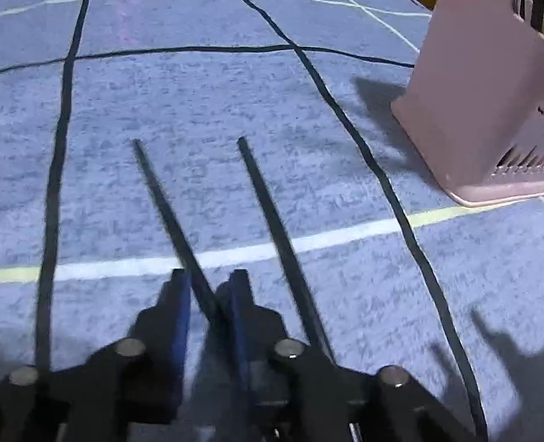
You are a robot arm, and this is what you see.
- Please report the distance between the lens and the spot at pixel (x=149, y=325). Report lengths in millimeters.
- 89 mm
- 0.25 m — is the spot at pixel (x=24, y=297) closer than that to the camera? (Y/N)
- Y
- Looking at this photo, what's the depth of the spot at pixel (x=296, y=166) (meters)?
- 0.172 m
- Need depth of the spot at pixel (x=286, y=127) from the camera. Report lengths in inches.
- 7.4 in
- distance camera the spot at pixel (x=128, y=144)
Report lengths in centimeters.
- 15.7 cm
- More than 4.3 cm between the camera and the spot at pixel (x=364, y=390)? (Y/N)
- Y
